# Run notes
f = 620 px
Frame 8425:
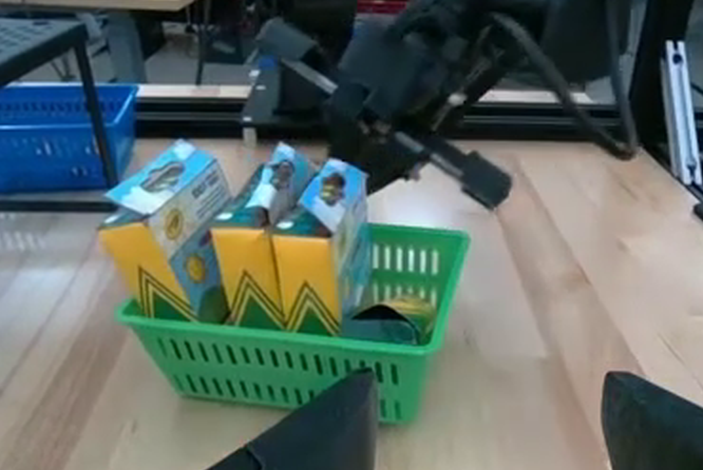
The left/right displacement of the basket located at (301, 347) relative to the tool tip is 7cm to the left.
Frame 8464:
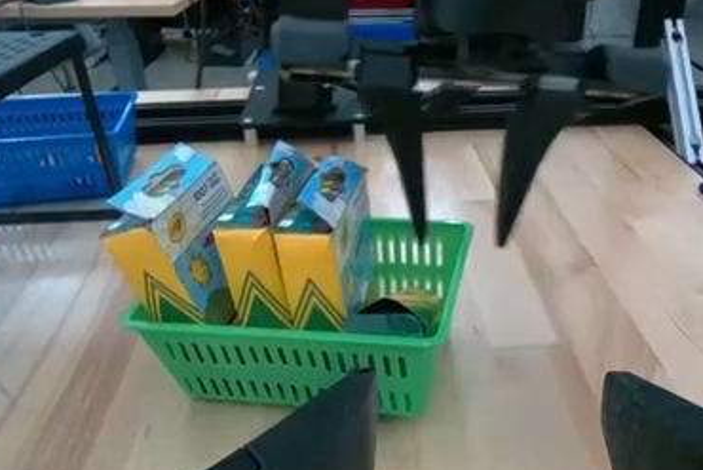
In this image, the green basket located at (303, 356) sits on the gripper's left.
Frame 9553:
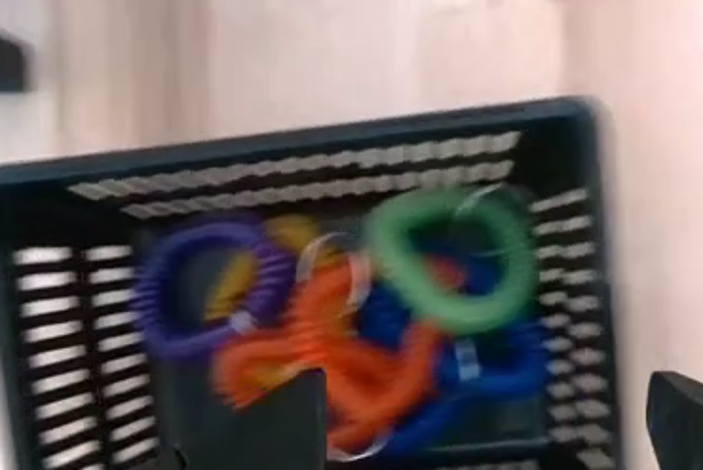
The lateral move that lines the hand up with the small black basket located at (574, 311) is 3cm to the right.
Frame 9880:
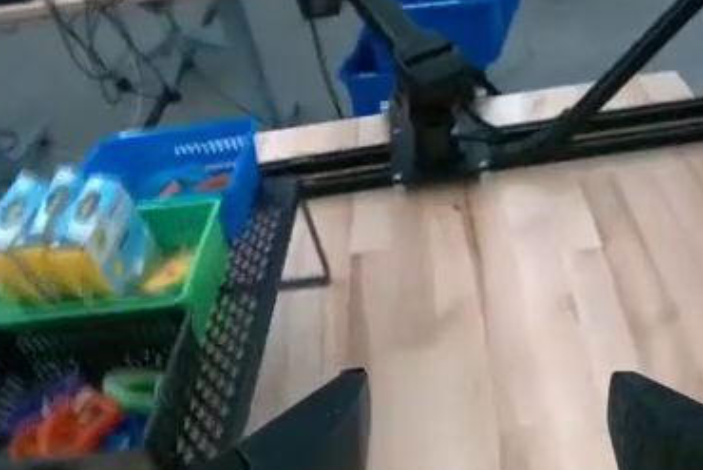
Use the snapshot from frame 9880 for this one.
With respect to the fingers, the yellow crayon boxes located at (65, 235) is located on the left.
